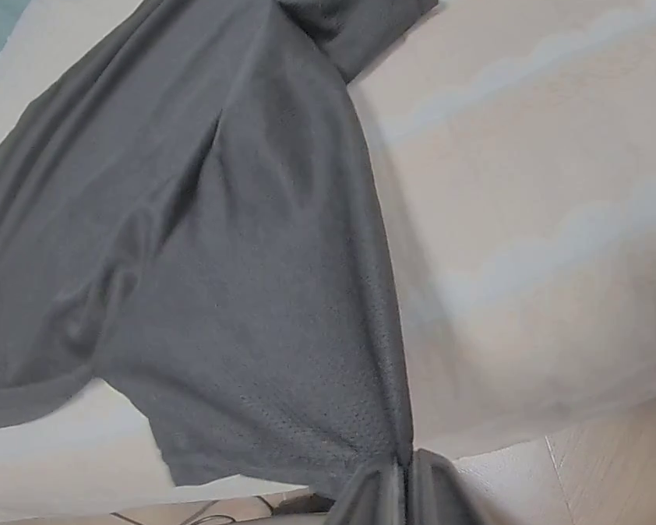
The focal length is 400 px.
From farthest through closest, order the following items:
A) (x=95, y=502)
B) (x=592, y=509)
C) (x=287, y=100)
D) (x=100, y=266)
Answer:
(x=592, y=509), (x=95, y=502), (x=100, y=266), (x=287, y=100)

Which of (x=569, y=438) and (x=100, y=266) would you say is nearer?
(x=100, y=266)

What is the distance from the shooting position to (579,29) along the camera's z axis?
136mm

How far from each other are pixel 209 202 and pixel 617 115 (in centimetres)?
17.2

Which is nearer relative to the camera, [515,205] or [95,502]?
[515,205]

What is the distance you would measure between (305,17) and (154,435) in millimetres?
212

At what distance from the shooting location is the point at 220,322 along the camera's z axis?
156mm

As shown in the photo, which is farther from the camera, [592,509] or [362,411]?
[592,509]

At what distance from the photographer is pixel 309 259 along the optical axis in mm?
144

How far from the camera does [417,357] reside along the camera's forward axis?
137 mm

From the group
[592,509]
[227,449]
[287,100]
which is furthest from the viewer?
[592,509]

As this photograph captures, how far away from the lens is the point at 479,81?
15.2 centimetres

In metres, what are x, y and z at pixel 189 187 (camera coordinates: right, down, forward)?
(-0.067, -0.035, 0.190)

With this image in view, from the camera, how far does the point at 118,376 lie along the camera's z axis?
0.18 meters

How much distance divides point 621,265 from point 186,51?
0.936 ft

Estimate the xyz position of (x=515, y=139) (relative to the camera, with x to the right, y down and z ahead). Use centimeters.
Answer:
(6.9, -4.6, 13.6)

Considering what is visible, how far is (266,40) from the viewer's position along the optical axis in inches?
7.18

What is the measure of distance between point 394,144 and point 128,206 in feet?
0.48

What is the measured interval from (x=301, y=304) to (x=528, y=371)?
8.4cm

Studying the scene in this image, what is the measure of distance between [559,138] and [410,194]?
60 mm

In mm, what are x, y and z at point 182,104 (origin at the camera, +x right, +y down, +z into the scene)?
(-89, -93, 230)

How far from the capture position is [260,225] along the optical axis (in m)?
0.16

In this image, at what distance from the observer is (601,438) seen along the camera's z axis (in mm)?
397
